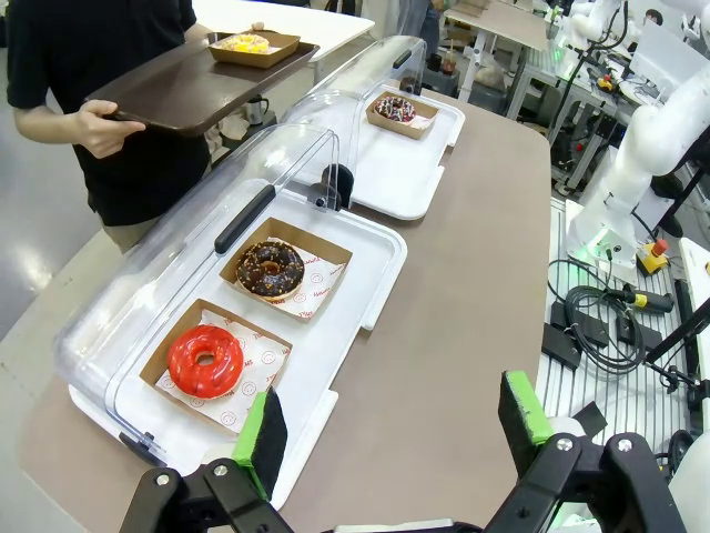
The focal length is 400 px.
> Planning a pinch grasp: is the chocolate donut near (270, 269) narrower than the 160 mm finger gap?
yes
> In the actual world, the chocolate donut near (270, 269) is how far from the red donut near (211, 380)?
175 mm
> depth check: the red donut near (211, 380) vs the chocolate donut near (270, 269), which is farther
the chocolate donut
